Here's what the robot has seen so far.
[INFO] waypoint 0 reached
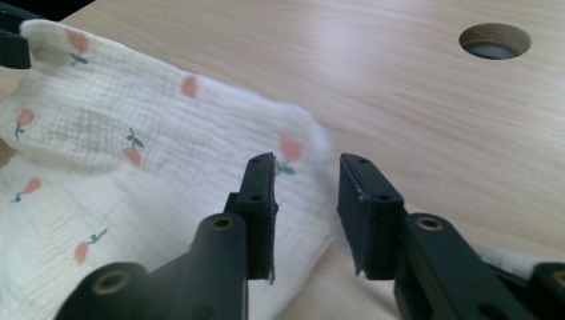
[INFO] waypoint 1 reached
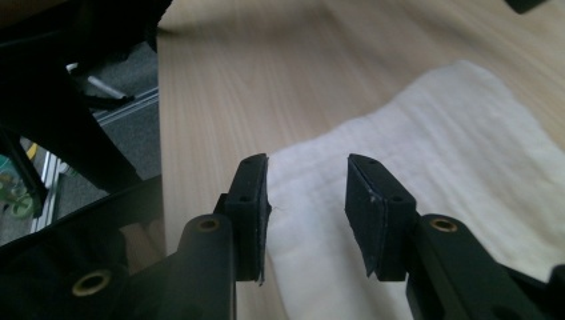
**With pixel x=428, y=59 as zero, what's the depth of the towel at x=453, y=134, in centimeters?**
-2.9 centimetres

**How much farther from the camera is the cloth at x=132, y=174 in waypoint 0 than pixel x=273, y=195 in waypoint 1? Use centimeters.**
6.4 centimetres

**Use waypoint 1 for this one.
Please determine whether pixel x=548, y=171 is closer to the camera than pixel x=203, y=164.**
Yes

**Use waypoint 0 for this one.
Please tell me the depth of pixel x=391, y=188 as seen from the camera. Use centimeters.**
7.9 centimetres

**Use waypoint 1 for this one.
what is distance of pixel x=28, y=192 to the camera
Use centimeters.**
107.7 centimetres

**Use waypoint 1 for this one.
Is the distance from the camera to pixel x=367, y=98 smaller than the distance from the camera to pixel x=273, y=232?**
No

